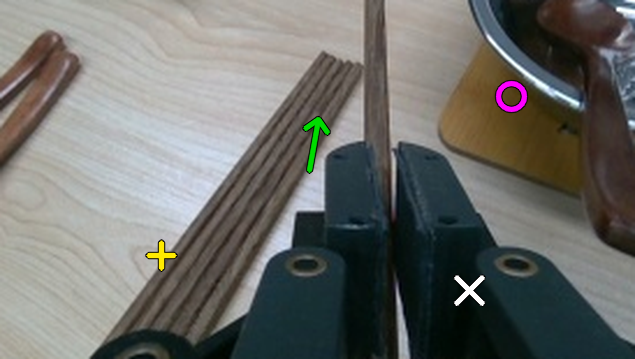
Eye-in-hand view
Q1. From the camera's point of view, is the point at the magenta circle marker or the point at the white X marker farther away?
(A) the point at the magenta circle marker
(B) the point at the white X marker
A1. (A)

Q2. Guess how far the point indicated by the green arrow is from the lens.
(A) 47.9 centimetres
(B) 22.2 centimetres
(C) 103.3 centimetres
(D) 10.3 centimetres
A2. (B)

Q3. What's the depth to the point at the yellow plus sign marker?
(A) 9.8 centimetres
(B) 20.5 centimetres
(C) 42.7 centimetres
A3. (B)

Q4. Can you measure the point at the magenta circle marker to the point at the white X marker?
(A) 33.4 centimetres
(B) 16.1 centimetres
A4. (B)

